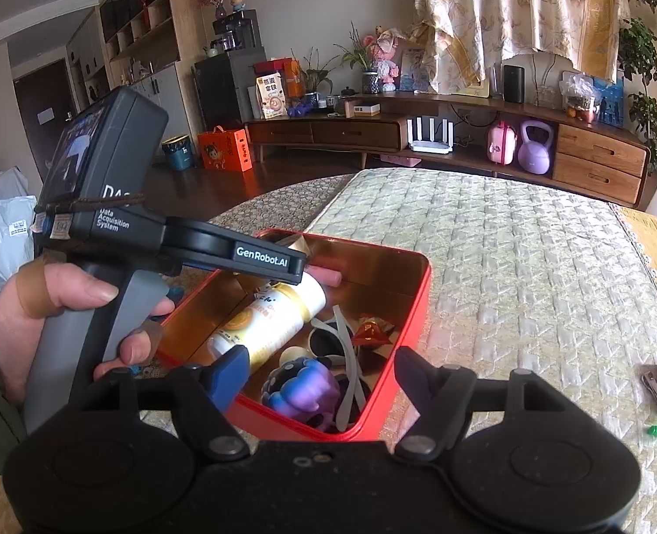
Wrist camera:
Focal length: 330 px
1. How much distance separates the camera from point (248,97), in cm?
207.8 cm
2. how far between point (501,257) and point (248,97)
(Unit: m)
2.247 m
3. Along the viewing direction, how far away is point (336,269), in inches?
13.2 in
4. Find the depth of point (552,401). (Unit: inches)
2.6 in
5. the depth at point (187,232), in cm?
14.5 cm
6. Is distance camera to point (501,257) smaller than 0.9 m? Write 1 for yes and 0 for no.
1
